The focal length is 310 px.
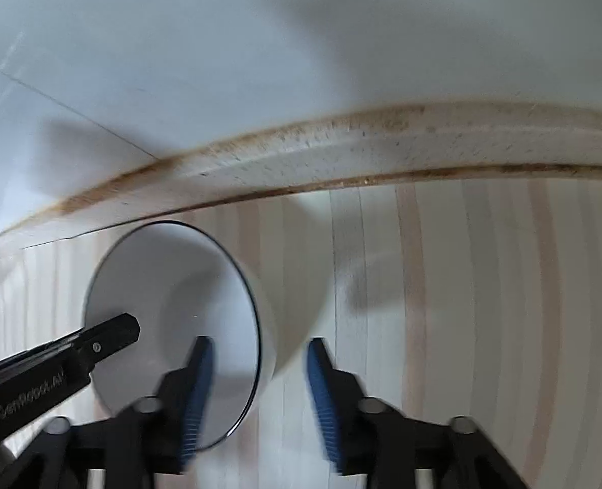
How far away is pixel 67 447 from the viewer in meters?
0.048

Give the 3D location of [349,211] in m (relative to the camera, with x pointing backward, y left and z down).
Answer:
(-0.170, -0.027, -0.018)

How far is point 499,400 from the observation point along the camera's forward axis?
126mm

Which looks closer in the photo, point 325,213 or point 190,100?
point 190,100

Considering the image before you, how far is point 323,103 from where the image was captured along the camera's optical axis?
11.8 cm

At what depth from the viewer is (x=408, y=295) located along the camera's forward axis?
0.153 meters

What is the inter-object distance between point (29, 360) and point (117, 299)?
2.85 inches

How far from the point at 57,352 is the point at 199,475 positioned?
0.129 m

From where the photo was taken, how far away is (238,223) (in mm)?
187

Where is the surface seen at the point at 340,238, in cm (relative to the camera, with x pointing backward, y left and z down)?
(-16.8, -2.2, -0.3)

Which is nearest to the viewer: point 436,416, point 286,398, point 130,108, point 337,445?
point 337,445

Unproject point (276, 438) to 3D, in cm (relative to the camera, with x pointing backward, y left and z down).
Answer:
(-15.5, 1.1, 11.2)

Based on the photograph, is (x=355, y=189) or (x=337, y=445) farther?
(x=355, y=189)

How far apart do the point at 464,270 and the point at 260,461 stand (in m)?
0.159

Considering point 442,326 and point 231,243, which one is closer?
point 442,326

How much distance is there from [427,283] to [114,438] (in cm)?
14.9

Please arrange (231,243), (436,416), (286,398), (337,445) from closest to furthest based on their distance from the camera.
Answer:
1. (337,445)
2. (436,416)
3. (286,398)
4. (231,243)

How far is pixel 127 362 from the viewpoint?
0.520 ft

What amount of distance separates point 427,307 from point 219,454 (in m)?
0.154

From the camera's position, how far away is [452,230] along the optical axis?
152mm

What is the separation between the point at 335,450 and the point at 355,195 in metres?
0.131

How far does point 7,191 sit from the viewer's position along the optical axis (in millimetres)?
158

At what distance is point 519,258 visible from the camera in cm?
13.8
